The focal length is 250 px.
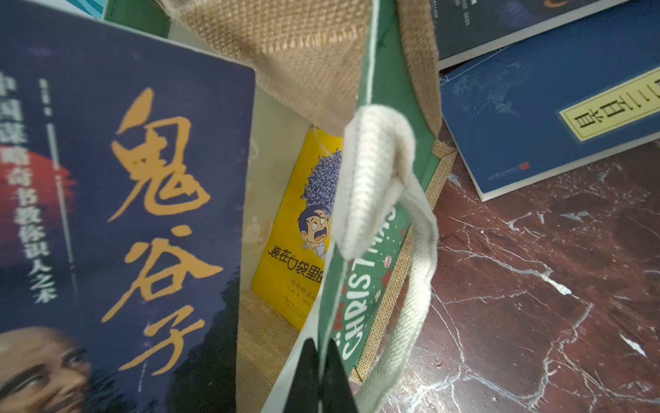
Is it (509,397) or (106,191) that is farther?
(509,397)

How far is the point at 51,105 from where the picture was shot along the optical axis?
7.2cm

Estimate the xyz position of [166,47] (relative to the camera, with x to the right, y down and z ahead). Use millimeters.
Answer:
(-57, -51, 85)

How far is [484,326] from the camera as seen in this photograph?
24.0 centimetres

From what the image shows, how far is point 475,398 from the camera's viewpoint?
0.236 metres

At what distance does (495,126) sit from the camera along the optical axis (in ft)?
0.805

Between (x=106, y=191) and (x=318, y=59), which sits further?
(x=318, y=59)

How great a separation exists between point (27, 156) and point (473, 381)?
0.321 m

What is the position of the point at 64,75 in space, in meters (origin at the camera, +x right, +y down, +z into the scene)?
(-0.080, -0.036, 0.072)

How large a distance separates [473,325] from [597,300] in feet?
0.296

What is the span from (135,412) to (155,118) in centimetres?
13.9

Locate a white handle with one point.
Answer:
[377,171]

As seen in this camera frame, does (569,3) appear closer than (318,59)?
No

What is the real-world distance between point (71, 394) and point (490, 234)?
0.303 metres

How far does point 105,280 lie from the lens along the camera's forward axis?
0.098 meters

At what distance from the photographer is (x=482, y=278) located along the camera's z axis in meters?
0.246

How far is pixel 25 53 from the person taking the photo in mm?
66

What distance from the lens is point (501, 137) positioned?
0.791 feet
